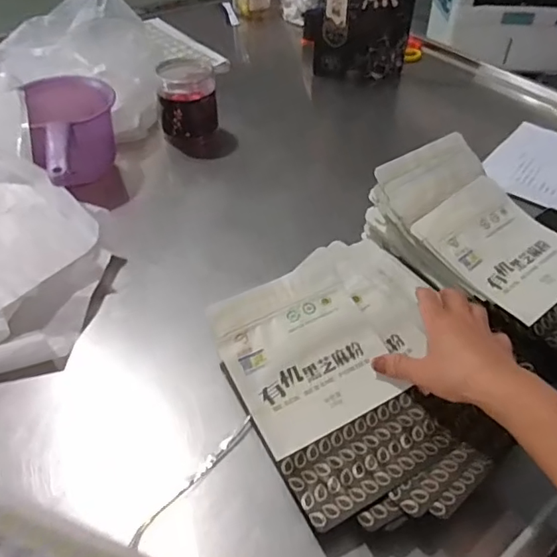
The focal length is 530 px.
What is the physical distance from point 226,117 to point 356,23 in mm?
288

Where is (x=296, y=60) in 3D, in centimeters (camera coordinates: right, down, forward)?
(4.6, -54.2, 130.7)

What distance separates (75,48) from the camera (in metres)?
0.779

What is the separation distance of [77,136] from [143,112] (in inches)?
6.34

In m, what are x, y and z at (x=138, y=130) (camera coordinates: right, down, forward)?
(-0.210, -0.222, 0.802)

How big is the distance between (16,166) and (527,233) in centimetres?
58.1

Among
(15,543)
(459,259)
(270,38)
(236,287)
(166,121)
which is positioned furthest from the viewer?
(270,38)

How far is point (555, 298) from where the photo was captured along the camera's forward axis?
523 millimetres

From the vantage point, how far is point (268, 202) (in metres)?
0.736

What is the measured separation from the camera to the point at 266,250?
67.0 centimetres

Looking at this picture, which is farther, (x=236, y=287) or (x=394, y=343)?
(x=236, y=287)

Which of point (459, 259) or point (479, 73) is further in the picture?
point (479, 73)

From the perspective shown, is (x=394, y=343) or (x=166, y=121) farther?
(x=166, y=121)

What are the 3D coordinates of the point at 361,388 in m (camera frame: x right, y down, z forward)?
(0.073, 0.097, 0.470)

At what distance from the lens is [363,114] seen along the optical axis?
1013 mm

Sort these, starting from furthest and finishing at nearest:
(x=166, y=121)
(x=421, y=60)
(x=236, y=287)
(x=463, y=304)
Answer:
(x=421, y=60), (x=166, y=121), (x=236, y=287), (x=463, y=304)

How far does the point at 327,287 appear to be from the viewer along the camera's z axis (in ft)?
1.723

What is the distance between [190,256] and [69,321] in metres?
0.165

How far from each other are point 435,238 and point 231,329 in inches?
9.26

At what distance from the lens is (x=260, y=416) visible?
0.457 metres

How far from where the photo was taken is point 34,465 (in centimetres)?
44.5

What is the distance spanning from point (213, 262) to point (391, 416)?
0.299m

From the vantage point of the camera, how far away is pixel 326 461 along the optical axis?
1.404 ft
